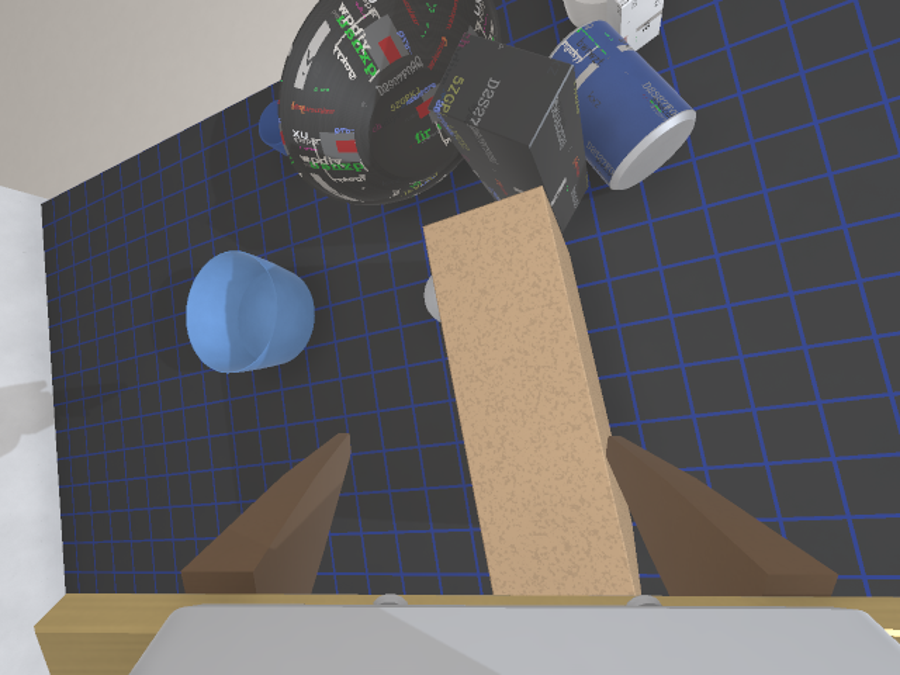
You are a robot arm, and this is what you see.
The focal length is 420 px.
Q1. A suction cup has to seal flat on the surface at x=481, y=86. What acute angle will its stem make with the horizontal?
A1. 90 degrees.

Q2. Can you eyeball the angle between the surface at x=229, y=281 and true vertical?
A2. 7 degrees.

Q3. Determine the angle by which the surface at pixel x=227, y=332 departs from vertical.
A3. 8 degrees.

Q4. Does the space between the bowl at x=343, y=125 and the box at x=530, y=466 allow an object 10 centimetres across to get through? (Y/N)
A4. N.

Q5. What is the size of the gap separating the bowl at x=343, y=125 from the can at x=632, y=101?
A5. 3 centimetres.

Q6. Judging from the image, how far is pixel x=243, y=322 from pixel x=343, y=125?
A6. 26 centimetres.

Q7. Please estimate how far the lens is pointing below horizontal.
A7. 69 degrees.

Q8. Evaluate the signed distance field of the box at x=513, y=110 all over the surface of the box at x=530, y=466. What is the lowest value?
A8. 2 centimetres.

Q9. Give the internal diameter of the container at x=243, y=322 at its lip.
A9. 13 centimetres.

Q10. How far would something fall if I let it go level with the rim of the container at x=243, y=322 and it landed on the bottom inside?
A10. 6 centimetres.

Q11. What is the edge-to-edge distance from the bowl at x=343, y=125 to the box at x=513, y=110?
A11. 1 centimetre.

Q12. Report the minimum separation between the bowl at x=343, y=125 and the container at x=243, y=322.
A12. 10 centimetres.

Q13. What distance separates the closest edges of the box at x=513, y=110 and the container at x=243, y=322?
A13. 23 centimetres.

